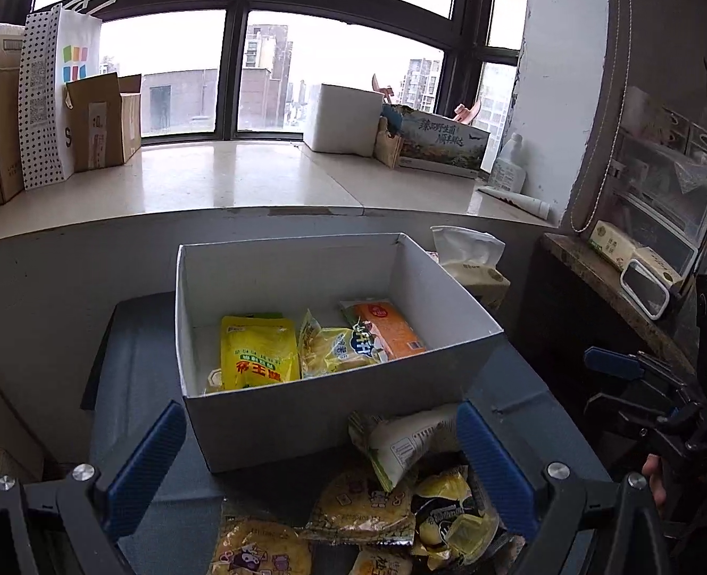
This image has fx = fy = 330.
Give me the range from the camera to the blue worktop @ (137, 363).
31.4 centimeters.
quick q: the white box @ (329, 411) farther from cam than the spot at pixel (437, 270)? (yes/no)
No.
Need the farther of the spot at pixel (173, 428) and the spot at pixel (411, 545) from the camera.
The spot at pixel (411, 545).
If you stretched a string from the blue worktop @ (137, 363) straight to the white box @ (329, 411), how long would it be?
24.5 centimeters.
